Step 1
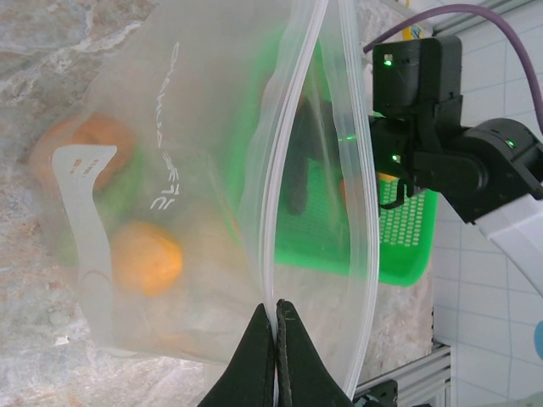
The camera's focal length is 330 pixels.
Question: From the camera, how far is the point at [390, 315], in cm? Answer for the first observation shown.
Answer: It's roughly 62.5 centimeters from the lens.

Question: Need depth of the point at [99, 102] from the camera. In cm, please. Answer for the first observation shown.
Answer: Roughly 34.5 centimeters from the viewpoint.

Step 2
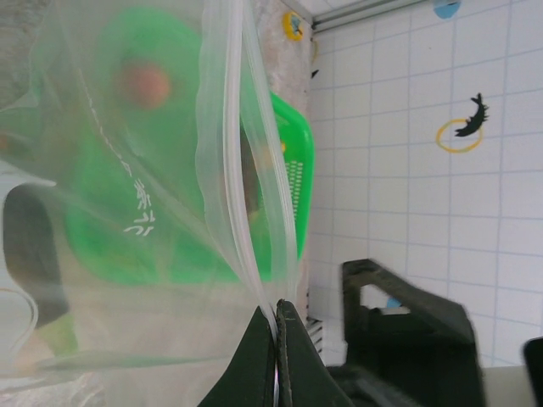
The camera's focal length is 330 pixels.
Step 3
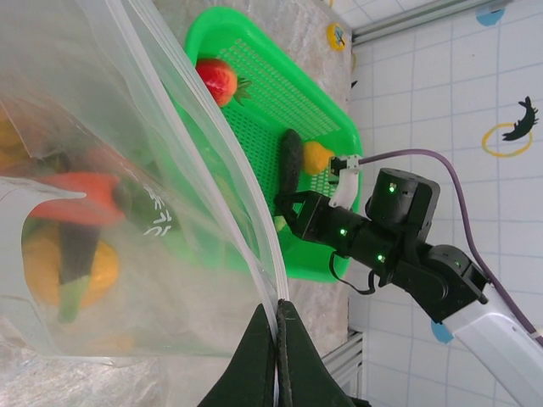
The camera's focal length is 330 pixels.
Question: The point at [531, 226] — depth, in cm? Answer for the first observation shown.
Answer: Close to 23.8 centimeters.

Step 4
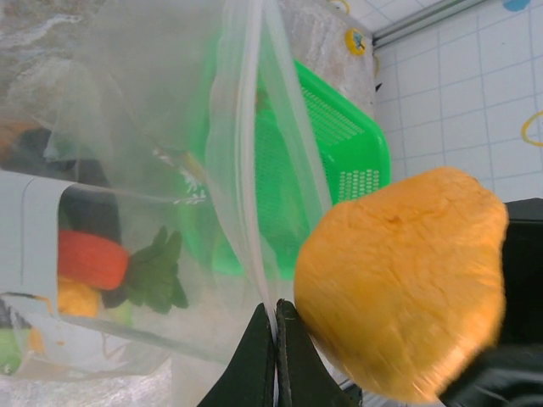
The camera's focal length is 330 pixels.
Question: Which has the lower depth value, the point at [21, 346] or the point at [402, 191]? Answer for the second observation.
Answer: I'd say the point at [21, 346].

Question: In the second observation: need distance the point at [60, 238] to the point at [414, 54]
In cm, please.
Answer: 71.6 centimeters

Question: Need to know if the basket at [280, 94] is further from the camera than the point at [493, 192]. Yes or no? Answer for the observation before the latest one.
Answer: no

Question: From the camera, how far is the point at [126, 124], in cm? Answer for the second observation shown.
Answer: Looks like 37.1 centimeters.

